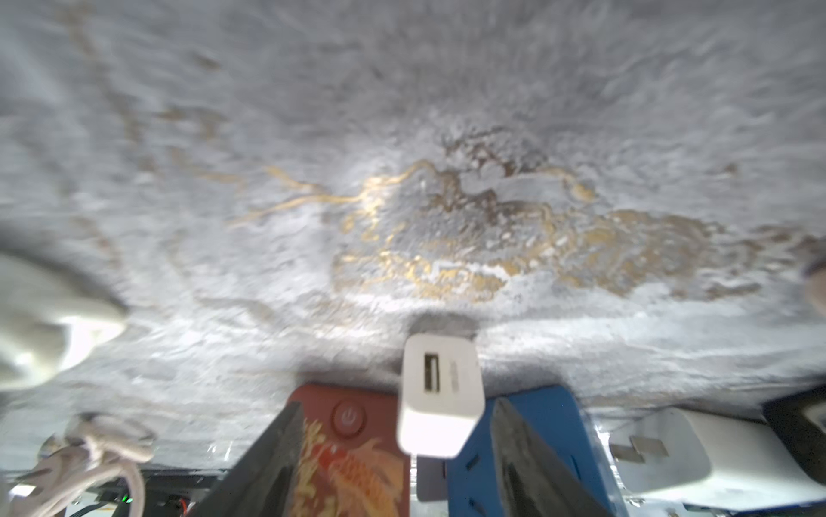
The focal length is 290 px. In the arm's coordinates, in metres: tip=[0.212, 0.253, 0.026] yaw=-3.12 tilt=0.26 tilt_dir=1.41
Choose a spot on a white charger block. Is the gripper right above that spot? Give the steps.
White charger block: at (443, 392)
Where the gripper would land: (403, 419)
Error right in the picture ≈ 0.011 m
Error up in the picture ≈ 0.011 m
Picture right, in the arm's axes = (cos(yaw), sin(yaw)) = (cos(-3.12), sin(-3.12)) = (-1.000, -0.022)
Picture up, in the arm's axes = (-sin(yaw), cos(yaw)) = (0.022, -1.000)
Move = error right × picture right + error up × picture up = 0.011 × (-1.000, -0.022) + 0.011 × (0.022, -1.000) = (-0.011, -0.011) m
New position = tip + move = (0.212, 0.253) + (-0.011, -0.011) = (0.201, 0.242) m
Length of the move = √((-0.011)² + (-0.011)²) = 0.016 m
Lined up (within 0.02 m)? 0.016 < 0.02, so yes
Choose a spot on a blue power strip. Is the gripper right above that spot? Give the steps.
Blue power strip: at (549, 408)
Where the gripper would land: (403, 419)
Error right in the picture ≈ 0.058 m
Error up in the picture ≈ -0.019 m (measured parallel to the ground, though from here the point appears above the landing spot)
Picture right, in the arm's axes = (cos(yaw), sin(yaw)) = (cos(-3.12), sin(-3.12)) = (-1.000, -0.022)
Picture up, in the arm's axes = (-sin(yaw), cos(yaw)) = (0.022, -1.000)
Move = error right × picture right + error up × picture up = 0.058 × (-1.000, -0.022) + (-0.019) × (0.022, -1.000) = (-0.058, 0.018) m
New position = tip + move = (0.212, 0.253) + (-0.058, 0.018) = (0.154, 0.271) m
Length of the move = √((-0.058)² + 0.018²) = 0.061 m
Lined up (within 0.02 m)? 0.061 ≥ 0.02, so no
